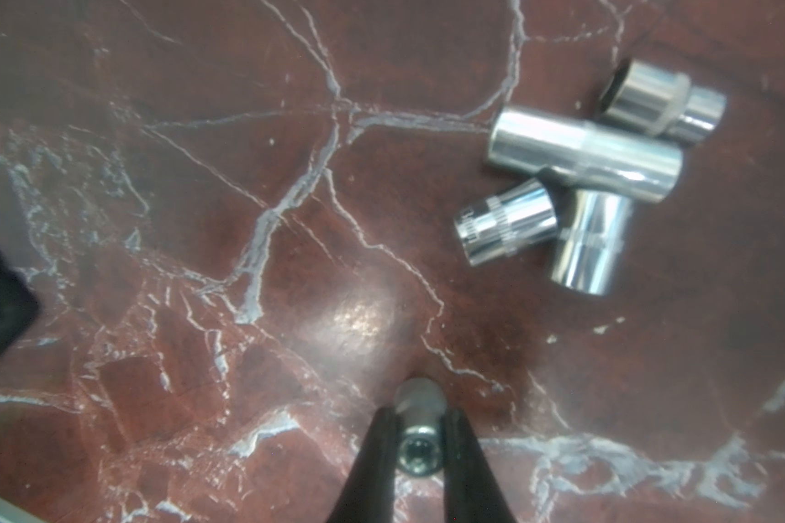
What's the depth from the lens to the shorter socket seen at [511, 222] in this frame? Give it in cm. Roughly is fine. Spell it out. eight centimetres
